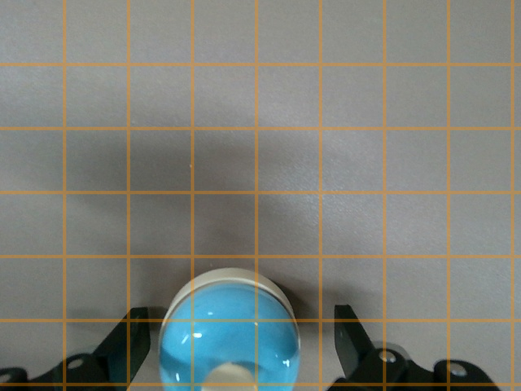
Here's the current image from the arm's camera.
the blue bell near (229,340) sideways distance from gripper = Left 0.002m
